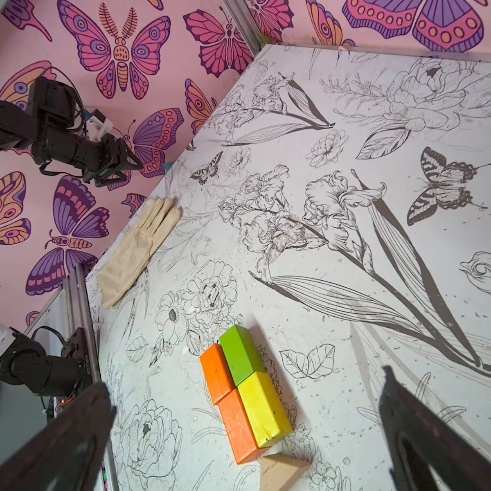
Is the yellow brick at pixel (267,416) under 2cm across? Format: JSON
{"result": false}

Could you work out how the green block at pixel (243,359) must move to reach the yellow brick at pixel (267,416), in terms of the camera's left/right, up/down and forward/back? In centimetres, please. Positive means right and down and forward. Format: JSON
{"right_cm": 2.5, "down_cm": 3.8, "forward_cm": -4.3}

